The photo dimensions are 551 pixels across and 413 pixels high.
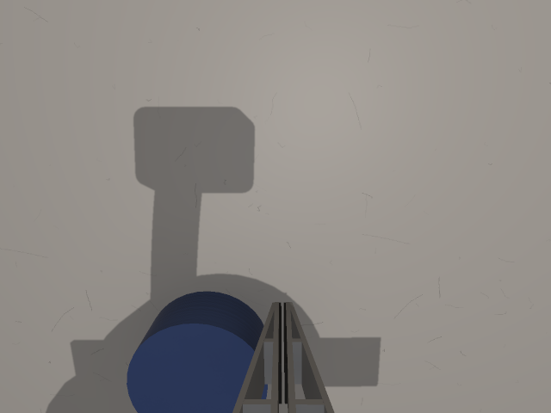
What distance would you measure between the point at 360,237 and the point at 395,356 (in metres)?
0.06

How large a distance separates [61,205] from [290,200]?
3.80 inches

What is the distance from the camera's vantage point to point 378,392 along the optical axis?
170 millimetres

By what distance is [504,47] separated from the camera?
0.13m

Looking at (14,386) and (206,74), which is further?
(14,386)

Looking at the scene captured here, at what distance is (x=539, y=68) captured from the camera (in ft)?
0.44

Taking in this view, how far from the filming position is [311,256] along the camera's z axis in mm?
153

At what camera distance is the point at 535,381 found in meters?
0.17

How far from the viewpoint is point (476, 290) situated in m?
0.16

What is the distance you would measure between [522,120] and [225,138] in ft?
0.39

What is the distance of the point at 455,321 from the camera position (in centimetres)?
16.1

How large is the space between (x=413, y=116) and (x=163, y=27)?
0.10 meters

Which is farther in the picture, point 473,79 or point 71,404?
point 71,404

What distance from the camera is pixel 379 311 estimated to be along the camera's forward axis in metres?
0.16

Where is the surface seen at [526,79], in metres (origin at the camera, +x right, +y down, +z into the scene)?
(0.097, -0.049, 0.136)

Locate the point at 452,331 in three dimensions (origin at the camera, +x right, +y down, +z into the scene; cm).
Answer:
(8.2, 5.8, 16.2)

